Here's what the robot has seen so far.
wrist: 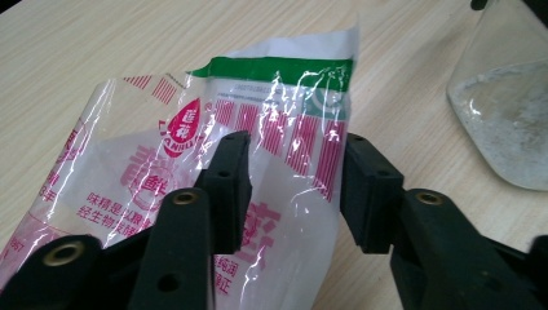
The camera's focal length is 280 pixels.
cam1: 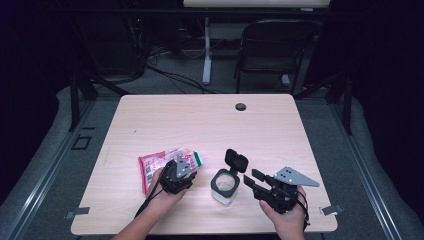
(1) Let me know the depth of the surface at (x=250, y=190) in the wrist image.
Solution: 4.0 inches
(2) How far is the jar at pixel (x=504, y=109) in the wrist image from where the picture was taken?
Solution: 5.8 inches
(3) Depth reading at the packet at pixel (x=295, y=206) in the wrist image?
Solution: 3.8 inches
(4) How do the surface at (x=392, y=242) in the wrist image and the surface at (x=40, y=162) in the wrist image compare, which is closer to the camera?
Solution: The surface at (x=392, y=242) in the wrist image
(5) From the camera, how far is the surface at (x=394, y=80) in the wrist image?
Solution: 6.7 inches
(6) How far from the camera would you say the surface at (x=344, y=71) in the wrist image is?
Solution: 4.0 inches
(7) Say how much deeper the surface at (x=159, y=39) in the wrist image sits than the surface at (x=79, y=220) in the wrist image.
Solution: 5.1 inches
